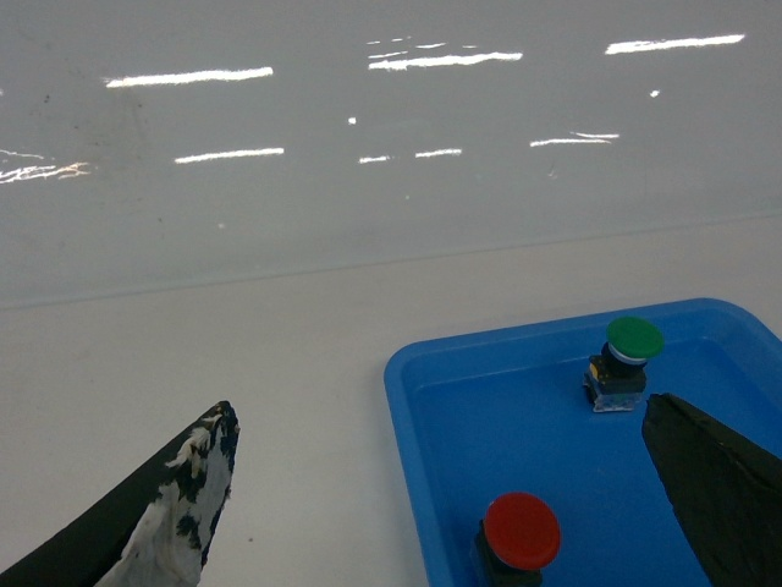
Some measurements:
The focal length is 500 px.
- lateral correction for the red button seen at column 519, row 525: right
- claw tip to the shallow blue tray seen at column 493, row 415 distance (mm): 300
- the red button seen at column 519, row 525 ahead of fingertips along the gripper's pointing direction (mm): 86
